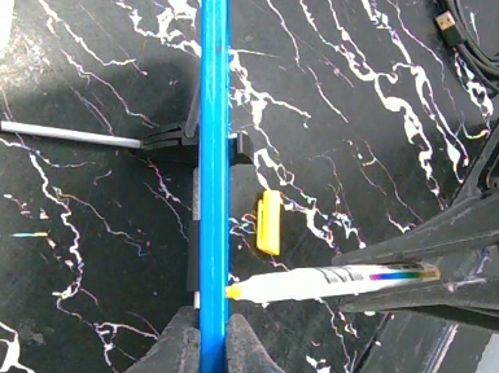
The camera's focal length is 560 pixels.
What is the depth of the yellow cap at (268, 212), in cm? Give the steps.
True size ~ 4.2 cm
Endpoints: (267, 253), (269, 190)
Size in pixels = sqrt((269 - 267)**2 + (253 - 190)**2) = 63 px
Distance = focal length * true size / size in pixels = 560 * 4.2 / 63 = 37.3 cm
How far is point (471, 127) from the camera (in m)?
0.520
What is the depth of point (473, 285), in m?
0.195
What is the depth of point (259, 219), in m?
0.371
